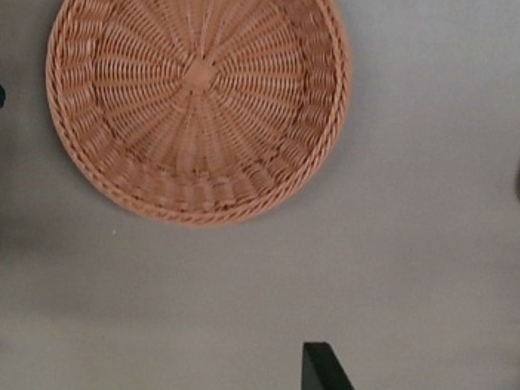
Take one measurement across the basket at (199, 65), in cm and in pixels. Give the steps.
Real span ≈ 28.9 cm
Opposite edges: (46, 73), (350, 73)
Span in the image = 350 - 46 = 304 px
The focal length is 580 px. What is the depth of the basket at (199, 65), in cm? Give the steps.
Distance = focal length × real span / span in the image = 580 × 28.9 / 304 = 55.1 cm
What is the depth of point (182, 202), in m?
0.579
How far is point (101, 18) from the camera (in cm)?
56.5
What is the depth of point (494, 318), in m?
0.652
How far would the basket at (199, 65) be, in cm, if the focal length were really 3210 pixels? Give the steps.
Distance = focal length × real span / span in the image = 3210 × 28.9 / 304 = 305.2 cm
